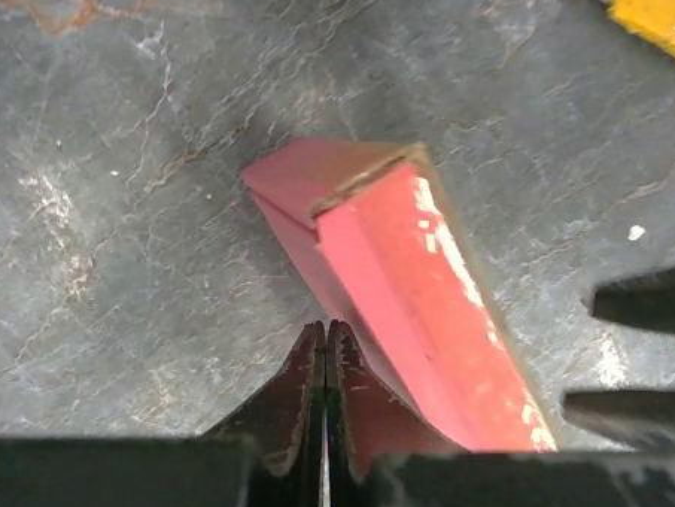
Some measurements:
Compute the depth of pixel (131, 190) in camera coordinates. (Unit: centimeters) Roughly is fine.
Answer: 18
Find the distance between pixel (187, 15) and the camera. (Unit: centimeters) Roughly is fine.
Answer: 17
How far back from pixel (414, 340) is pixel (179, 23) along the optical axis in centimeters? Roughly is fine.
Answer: 5
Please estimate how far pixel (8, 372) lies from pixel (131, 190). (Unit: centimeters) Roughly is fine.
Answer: 7
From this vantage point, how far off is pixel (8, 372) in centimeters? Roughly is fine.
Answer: 18
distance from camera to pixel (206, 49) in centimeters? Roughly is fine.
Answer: 18
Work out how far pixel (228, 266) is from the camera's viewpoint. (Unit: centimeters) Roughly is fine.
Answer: 19
